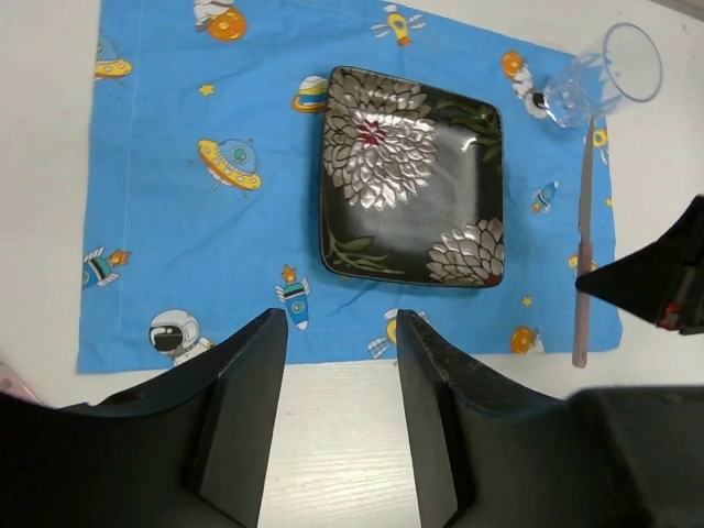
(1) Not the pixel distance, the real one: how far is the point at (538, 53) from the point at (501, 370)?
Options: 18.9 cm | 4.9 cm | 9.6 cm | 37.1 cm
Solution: 37.1 cm
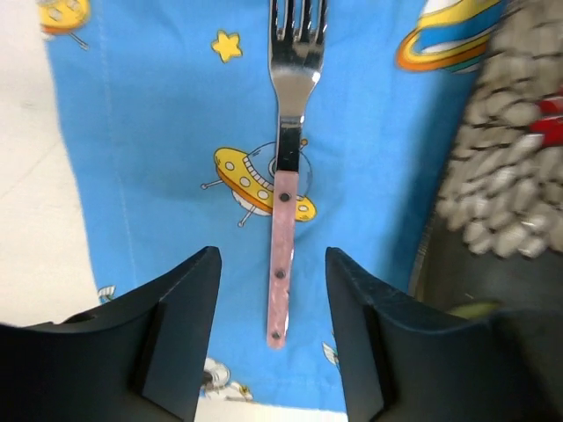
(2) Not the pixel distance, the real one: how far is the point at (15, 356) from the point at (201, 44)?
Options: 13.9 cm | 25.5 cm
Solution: 13.9 cm
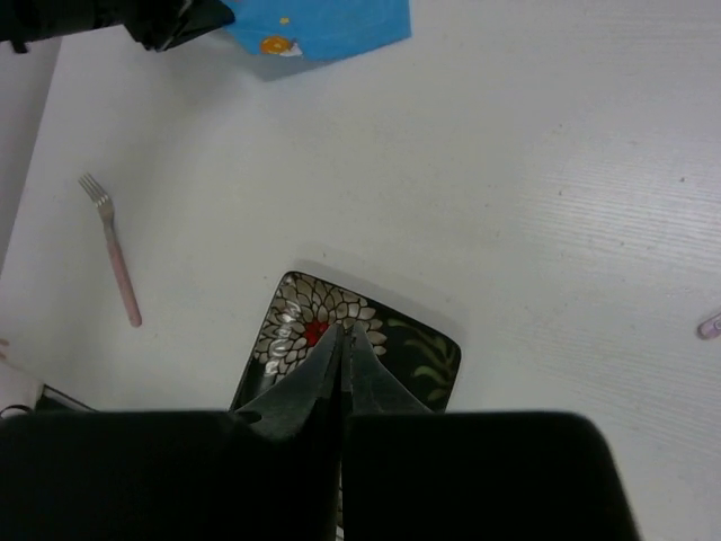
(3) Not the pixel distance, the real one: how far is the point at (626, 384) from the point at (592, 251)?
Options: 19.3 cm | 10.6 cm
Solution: 10.6 cm
